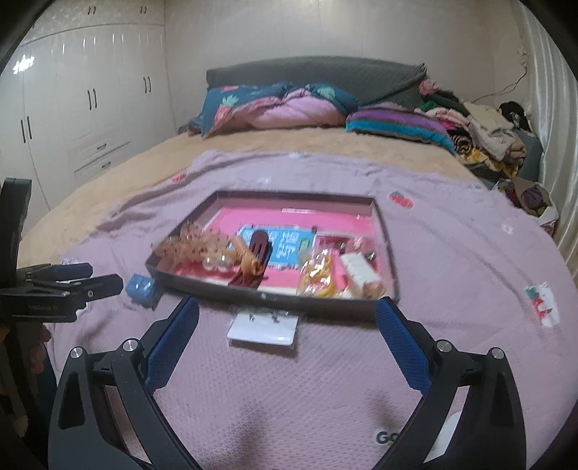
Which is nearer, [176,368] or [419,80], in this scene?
[176,368]

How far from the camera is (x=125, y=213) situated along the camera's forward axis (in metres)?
0.40

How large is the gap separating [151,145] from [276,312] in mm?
2809

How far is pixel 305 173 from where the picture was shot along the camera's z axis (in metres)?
0.54

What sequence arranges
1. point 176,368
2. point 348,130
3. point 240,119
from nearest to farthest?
point 176,368 < point 348,130 < point 240,119

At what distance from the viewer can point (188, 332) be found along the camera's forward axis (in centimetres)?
9.3

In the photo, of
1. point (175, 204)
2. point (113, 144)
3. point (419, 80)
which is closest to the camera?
point (175, 204)

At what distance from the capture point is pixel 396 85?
1439mm

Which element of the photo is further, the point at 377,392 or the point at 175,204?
the point at 175,204

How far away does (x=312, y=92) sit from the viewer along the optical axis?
3.794ft

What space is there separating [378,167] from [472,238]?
35.2cm

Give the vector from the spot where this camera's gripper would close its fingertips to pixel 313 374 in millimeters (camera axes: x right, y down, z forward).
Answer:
(22, 87, 43)

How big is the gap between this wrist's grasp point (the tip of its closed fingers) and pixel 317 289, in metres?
0.12

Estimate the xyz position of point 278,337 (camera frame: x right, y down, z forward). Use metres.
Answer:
(-0.009, 0.092, 0.191)

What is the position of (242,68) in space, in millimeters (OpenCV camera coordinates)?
(-454, -1713, 1744)

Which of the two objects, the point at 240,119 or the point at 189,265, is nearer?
the point at 189,265

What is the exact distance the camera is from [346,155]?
71.0 cm

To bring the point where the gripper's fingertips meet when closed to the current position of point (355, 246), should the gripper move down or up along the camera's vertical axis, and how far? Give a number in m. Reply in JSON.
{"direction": "up", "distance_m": 0.026}

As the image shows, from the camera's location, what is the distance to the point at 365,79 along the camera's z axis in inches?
59.52

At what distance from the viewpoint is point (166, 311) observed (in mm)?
229

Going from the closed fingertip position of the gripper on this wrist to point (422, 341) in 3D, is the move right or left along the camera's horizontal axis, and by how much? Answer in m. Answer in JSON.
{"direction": "right", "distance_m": 0.052}

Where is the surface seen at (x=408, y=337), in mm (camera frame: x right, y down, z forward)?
(49, 41, 74)

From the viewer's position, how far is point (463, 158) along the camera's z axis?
1.10m

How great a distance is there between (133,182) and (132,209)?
400 millimetres

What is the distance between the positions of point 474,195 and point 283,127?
42.53 inches

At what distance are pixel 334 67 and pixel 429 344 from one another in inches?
86.48

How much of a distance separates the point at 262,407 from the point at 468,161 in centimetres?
171.9
